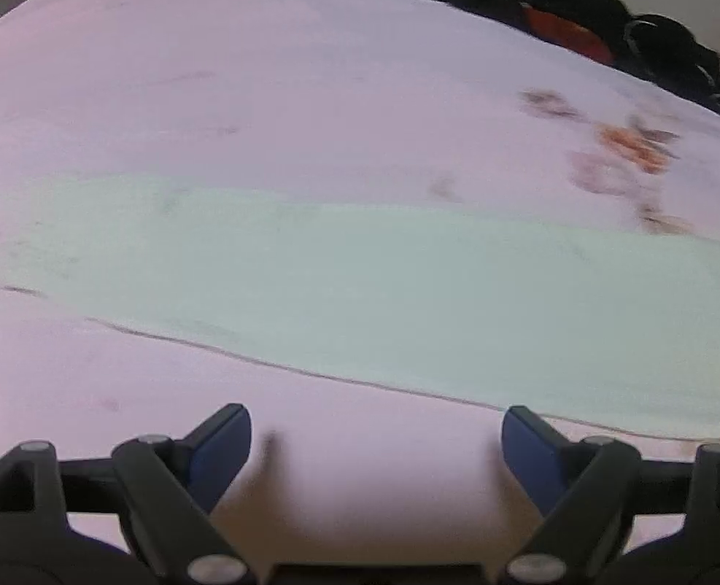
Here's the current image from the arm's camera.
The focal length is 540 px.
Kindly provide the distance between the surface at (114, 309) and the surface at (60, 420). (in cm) About 5.6 centimeters apart.
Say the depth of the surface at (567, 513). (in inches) It's roughly 3.0 inches from the lens.
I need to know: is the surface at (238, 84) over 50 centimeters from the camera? nope
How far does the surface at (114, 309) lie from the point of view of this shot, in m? Its depth is about 0.221 meters.
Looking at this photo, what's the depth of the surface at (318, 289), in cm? Its depth is about 24.3 centimeters.
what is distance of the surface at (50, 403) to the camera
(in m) 0.189 meters or so.
